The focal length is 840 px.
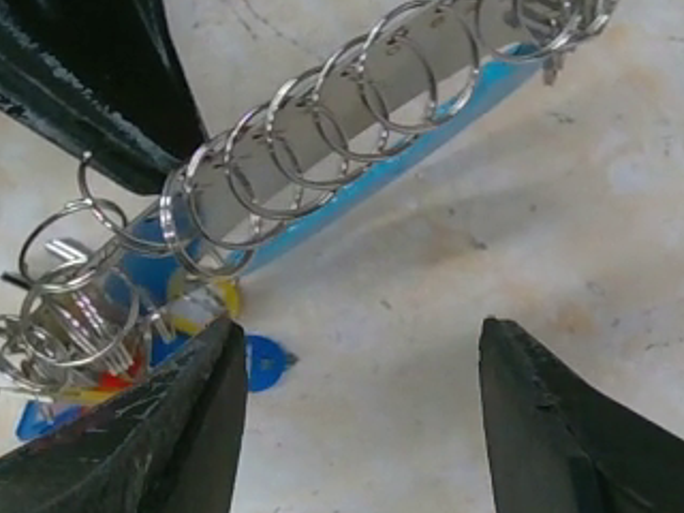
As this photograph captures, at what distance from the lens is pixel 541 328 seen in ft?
0.930

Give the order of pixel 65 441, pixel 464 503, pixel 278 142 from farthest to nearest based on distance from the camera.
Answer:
pixel 464 503 → pixel 278 142 → pixel 65 441

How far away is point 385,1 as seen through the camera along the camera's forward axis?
0.296 m

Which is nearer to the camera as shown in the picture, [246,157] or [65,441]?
[65,441]

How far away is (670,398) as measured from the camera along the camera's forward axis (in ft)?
0.915

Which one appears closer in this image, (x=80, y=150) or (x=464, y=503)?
(x=80, y=150)

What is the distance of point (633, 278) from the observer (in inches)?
11.14

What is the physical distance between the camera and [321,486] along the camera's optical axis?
11.16 inches

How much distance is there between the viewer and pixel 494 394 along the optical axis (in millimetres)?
132

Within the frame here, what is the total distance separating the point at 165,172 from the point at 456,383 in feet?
0.531

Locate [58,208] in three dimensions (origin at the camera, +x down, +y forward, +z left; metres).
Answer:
(-0.017, 0.297, 0.098)

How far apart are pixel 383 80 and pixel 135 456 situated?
0.083 meters

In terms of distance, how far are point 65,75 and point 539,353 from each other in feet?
0.288

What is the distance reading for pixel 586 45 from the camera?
0.291m

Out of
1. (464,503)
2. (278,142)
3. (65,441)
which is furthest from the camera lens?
(464,503)

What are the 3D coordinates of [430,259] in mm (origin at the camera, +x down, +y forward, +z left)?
(1, 288, -31)

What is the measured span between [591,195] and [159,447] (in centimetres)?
22.5

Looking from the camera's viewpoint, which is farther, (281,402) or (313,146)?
(281,402)

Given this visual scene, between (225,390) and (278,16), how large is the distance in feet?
0.663

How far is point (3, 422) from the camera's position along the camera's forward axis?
291mm

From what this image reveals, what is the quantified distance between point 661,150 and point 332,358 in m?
0.135

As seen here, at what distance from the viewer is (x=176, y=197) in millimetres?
147

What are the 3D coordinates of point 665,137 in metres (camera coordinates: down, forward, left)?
(-0.042, 0.286, -0.114)
